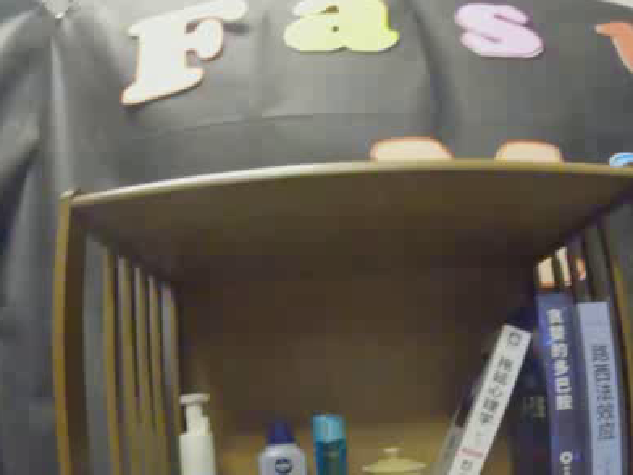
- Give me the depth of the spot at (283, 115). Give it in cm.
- 102.4 centimetres
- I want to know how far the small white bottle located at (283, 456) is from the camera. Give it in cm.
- 61.7 centimetres
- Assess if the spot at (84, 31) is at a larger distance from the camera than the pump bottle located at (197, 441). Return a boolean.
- True
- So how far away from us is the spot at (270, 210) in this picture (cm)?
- 54.0 centimetres
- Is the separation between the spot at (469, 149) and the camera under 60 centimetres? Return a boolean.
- False
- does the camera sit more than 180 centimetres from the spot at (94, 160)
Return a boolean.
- False
